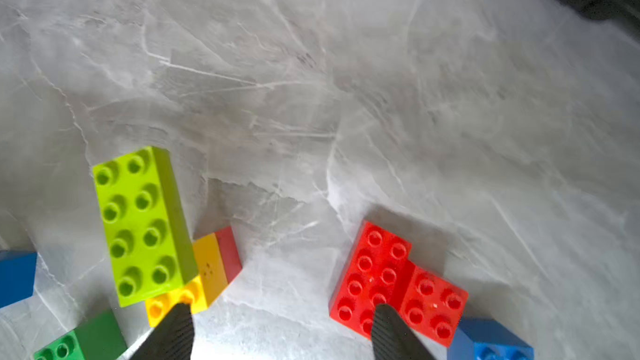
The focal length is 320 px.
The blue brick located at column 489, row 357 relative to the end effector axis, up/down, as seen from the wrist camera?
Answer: Down: 0.089 m
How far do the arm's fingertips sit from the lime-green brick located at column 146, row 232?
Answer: About 0.080 m
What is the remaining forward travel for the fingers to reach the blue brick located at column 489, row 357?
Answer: About 0.044 m
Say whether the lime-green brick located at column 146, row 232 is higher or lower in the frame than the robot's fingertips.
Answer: Higher
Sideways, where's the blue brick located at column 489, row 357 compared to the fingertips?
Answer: Right: 0.114 m
